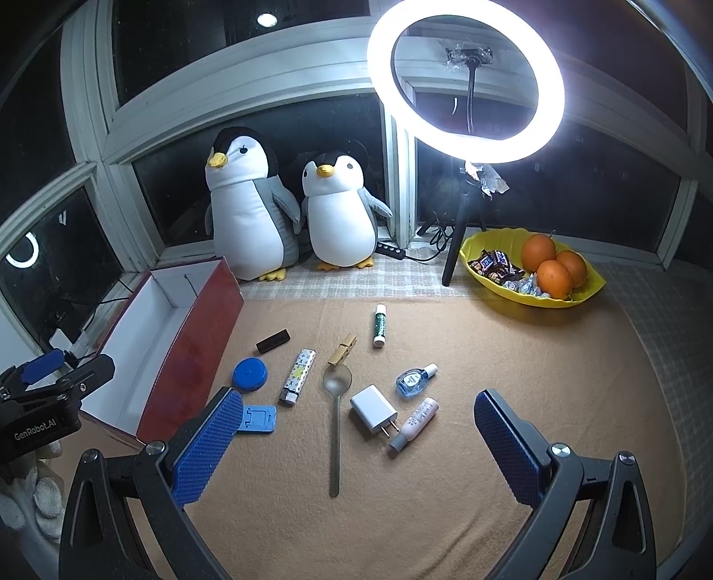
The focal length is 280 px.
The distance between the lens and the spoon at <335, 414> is 317 millimeters.
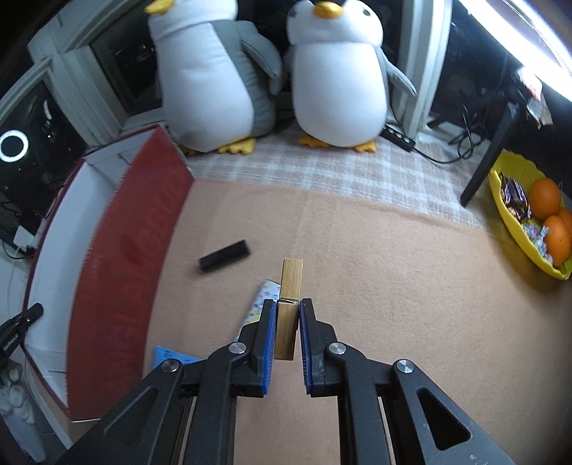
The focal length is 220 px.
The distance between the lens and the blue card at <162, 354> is 180 millimeters.
